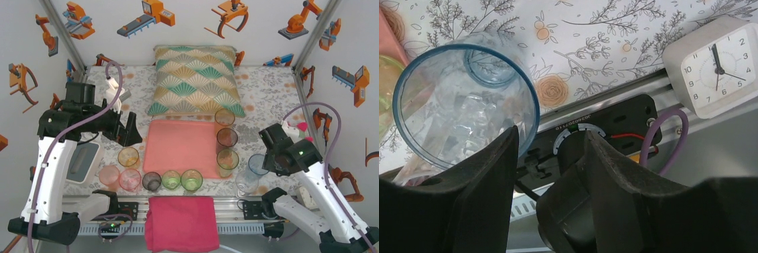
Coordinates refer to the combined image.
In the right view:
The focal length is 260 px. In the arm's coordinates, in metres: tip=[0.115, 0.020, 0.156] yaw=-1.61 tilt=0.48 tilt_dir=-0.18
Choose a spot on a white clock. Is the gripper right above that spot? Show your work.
White clock: pixel (717, 68)
Spot straight below the gripper: (543, 65)
Error right in the picture ≈ 0.183 m
Error up in the picture ≈ 0.000 m
Picture right, in the arm's axes = (cos(yaw), sin(yaw)) = (cos(-1.61), sin(-1.61)) = (-0.039, -0.999)
Picture up, in the arm's axes = (-sin(yaw), cos(yaw)) = (0.999, -0.039)
Move = error right · picture right + error up · picture up = 0.183 · (-0.039, -0.999) + 0.000 · (0.999, -0.039) = (-0.007, -0.183) m
New position = tip + move = (0.115, 0.020) + (-0.007, -0.183) = (0.108, -0.163) m
Length of the move = √((-0.007)² + (-0.183)²) = 0.183 m
Lined up (within 0.02 m)? 0.183 ≥ 0.02, so no
